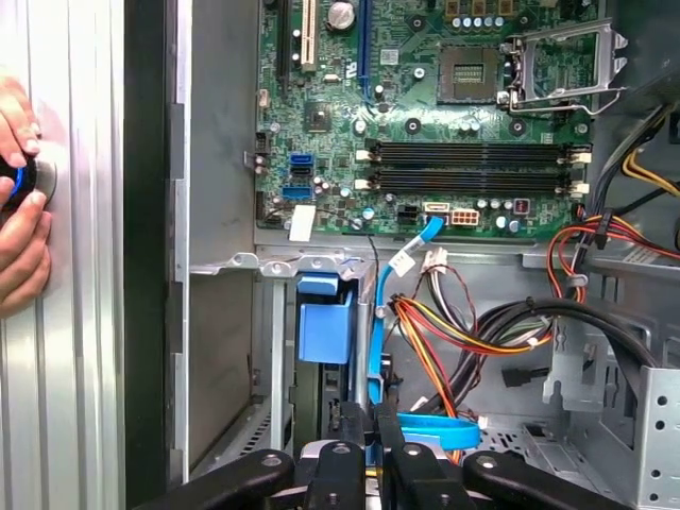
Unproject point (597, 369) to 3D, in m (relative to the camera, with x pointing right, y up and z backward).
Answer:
(0.164, -0.069, -0.265)

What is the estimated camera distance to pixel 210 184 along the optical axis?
262 millimetres

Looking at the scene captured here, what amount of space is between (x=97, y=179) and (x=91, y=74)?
0.09 meters

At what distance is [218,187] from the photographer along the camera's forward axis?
0.27 m

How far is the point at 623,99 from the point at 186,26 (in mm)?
267

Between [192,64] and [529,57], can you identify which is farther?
[529,57]

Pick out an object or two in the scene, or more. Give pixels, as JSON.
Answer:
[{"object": "blue data cable", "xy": [376, 343]}]

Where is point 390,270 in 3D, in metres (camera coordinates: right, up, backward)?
(0.033, -0.006, -0.274)

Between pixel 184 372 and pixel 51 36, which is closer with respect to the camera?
pixel 184 372

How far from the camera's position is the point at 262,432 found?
10.75 inches

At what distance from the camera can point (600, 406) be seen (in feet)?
0.87

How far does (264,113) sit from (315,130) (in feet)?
0.14

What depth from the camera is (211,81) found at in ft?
0.84

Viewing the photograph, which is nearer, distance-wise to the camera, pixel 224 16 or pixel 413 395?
pixel 224 16

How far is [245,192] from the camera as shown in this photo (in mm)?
319

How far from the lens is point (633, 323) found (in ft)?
0.76

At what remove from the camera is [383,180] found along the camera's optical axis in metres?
0.31

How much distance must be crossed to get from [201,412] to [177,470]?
57mm
